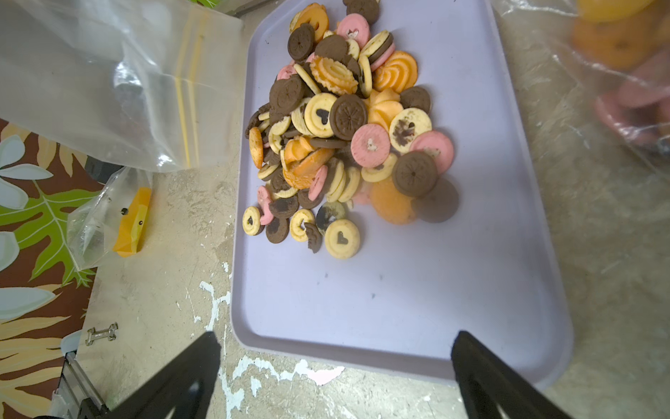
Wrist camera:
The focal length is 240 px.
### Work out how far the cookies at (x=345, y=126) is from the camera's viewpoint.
about 18.2 centimeters

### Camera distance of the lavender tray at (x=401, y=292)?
about 17.2 centimeters

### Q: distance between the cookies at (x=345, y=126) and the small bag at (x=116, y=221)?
about 43.7 centimeters

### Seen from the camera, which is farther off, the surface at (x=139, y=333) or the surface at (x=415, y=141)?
the surface at (x=139, y=333)

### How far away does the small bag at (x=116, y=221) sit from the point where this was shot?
about 39.7 centimeters

